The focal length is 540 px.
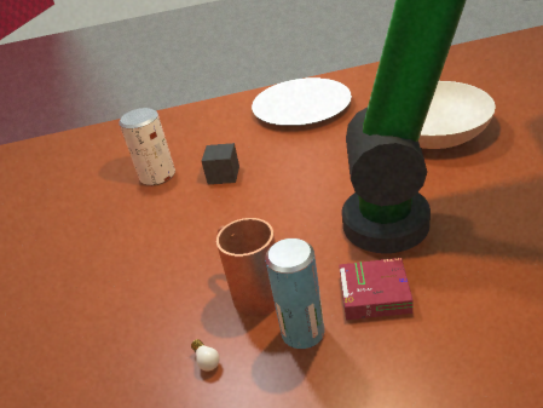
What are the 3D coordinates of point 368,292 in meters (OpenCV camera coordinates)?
(0.119, 0.108, 0.663)

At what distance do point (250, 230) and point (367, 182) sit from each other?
6.26 inches

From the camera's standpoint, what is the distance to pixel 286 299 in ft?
1.925

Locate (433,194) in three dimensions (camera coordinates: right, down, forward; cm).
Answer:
(25.1, -1.5, 83.5)

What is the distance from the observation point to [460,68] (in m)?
1.164

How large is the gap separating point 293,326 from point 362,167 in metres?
0.211

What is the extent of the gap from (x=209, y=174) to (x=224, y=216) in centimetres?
9.9

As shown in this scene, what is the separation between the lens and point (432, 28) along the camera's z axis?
57.9 cm

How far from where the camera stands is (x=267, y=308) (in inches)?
27.00

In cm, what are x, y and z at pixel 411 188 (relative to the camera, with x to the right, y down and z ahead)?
(17.8, -2.0, 68.6)

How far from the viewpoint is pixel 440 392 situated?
1.858 ft

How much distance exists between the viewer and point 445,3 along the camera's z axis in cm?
56.4

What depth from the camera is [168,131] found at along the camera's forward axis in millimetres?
1129

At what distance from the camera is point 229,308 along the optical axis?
0.710m

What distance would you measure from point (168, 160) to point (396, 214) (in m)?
0.428

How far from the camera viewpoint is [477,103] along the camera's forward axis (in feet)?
3.175
